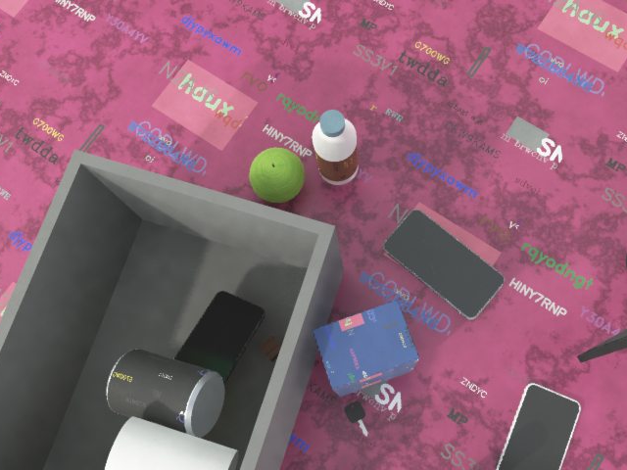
Quick one: depth of the key at <356, 414>? Tell me briefly.
Answer: Roughly 90.3 cm from the viewpoint.
Tell me the distance from the camera to the can at <166, 392>. Tell me briefly.
Answer: Roughly 75.5 cm from the viewpoint.
please estimate depth for the block at <270, 348>
Tell me briefly.
Answer: Approximately 91.1 cm.
